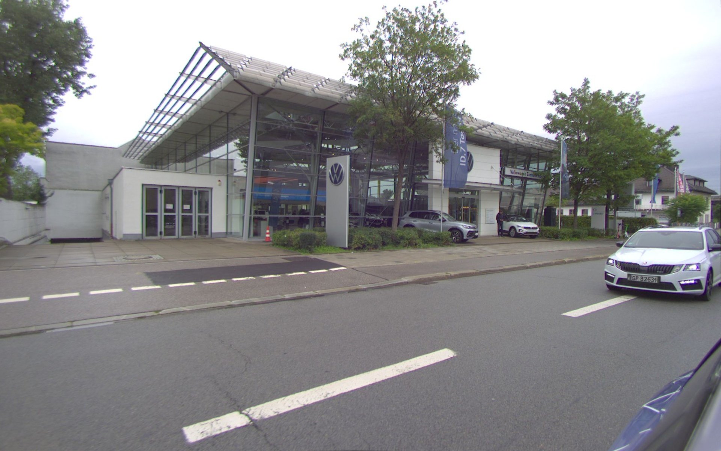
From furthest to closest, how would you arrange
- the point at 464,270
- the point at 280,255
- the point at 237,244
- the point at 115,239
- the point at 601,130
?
the point at 601,130, the point at 115,239, the point at 237,244, the point at 280,255, the point at 464,270

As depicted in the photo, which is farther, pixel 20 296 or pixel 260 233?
pixel 260 233

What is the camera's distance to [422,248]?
16.6 m

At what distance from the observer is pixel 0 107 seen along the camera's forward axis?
52.0 feet

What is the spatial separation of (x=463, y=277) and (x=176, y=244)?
38.8 feet

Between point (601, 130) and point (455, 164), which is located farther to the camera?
point (601, 130)

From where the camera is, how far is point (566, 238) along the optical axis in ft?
84.4

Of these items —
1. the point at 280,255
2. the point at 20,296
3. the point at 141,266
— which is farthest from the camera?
the point at 280,255

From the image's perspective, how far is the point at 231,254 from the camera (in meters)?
12.8

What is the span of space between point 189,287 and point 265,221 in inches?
532

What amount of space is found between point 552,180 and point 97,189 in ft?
144

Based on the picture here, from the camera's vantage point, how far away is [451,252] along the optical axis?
15308mm

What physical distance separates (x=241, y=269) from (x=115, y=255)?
484 cm

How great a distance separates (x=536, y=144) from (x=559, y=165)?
2.32m

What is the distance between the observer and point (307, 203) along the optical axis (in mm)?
24641

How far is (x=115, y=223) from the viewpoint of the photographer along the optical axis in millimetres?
21070

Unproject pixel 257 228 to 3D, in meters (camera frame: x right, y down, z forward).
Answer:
(-5.91, 0.41, 22.30)

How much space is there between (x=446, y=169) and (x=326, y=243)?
7313mm

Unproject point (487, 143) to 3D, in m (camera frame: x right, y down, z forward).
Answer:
(9.86, -5.62, 27.99)

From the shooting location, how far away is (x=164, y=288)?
25.6ft

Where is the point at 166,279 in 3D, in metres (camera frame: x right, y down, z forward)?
(-4.38, 1.30, 8.66)

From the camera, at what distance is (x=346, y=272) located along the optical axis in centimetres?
1017

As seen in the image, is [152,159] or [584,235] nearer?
[584,235]
